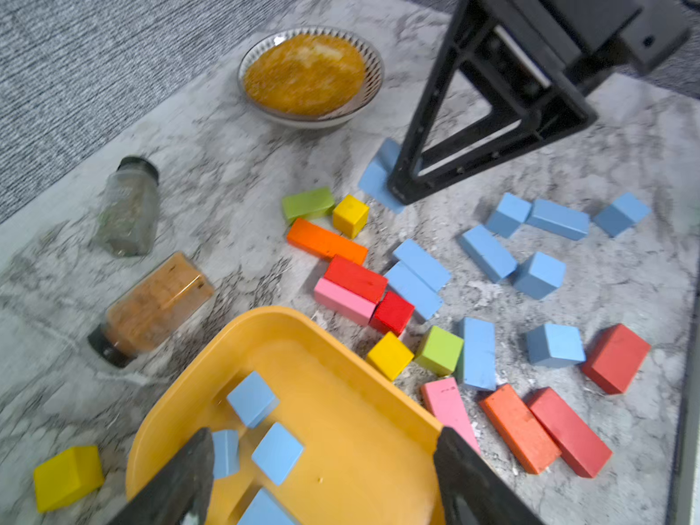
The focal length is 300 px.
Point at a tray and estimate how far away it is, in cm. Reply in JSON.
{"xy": [364, 445], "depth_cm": 25.1}
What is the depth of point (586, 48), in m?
0.097
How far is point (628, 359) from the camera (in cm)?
27.0
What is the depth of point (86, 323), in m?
0.301
